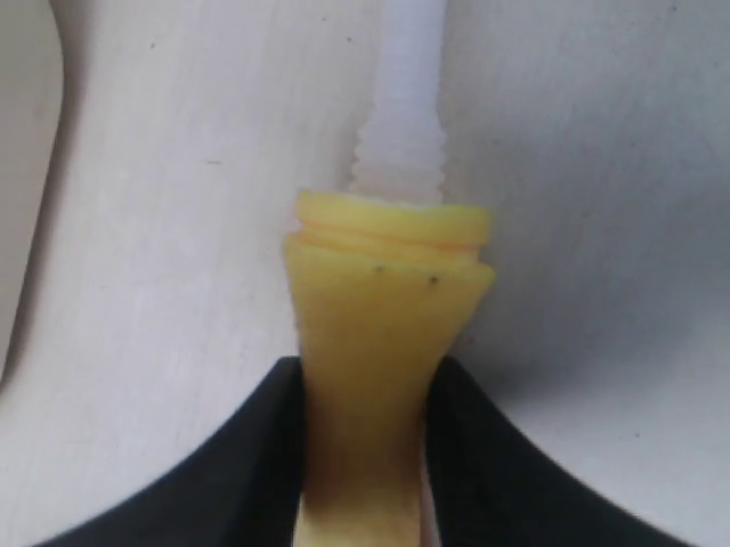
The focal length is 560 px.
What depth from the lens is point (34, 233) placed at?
0.154 meters

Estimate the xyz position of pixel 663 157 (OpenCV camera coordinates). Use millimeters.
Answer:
(61, -18, 115)

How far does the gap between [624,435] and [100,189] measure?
0.138 metres

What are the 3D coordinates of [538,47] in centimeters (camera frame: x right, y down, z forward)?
(3.7, -4.3, 12.0)

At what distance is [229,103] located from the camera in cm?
13.9

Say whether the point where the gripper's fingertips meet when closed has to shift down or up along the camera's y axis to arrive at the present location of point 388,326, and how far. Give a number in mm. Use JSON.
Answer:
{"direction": "up", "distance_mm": 19}

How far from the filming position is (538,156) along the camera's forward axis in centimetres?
12.1

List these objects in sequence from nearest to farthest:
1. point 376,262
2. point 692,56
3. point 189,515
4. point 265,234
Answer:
1. point 189,515
2. point 376,262
3. point 692,56
4. point 265,234

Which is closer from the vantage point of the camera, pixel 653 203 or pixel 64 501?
pixel 653 203

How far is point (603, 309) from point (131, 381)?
0.117 metres

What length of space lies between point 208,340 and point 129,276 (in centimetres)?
2.8

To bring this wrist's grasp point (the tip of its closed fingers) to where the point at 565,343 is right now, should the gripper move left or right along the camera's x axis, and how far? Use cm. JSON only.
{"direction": "right", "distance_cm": 4.1}

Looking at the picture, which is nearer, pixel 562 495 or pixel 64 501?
pixel 562 495

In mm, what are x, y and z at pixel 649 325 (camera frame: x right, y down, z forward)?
(59, 16, 116)

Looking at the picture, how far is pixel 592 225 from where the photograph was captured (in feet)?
0.389

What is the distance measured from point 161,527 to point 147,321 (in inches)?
3.62

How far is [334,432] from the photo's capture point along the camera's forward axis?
0.336ft

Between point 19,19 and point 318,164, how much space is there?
0.074 meters

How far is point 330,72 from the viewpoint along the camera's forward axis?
5.21 inches

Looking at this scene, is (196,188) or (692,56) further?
(196,188)

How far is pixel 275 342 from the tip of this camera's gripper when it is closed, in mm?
30

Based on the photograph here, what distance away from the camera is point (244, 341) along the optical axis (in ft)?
0.457

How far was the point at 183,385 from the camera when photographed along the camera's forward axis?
5.67 inches

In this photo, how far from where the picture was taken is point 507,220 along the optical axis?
4.83 inches

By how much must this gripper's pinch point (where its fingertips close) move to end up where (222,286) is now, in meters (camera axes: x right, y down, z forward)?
(-0.037, -0.022, 0.021)

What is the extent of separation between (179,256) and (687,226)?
0.116 meters

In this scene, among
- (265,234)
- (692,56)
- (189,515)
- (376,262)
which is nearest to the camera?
(189,515)
